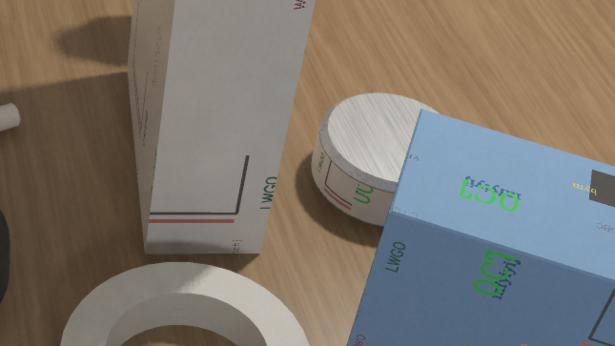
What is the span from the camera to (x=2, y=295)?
0.55m

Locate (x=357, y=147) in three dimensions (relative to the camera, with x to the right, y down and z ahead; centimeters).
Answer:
(2.7, -1.4, 63.3)

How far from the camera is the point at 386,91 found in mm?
734

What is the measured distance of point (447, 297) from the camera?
1.413 feet

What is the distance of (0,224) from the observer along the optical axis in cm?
55.8

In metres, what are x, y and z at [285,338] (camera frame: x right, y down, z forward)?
(-0.010, 0.078, 0.538)

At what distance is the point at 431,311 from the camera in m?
0.44

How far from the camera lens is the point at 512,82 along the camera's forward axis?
76.6 centimetres

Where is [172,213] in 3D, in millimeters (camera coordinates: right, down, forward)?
(-68, 20, 575)

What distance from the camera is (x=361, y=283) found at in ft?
1.99

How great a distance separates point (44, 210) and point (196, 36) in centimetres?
15.8

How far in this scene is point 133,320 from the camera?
0.54m

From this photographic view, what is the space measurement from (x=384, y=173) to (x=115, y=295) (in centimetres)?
16.7

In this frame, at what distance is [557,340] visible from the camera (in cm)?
43.0
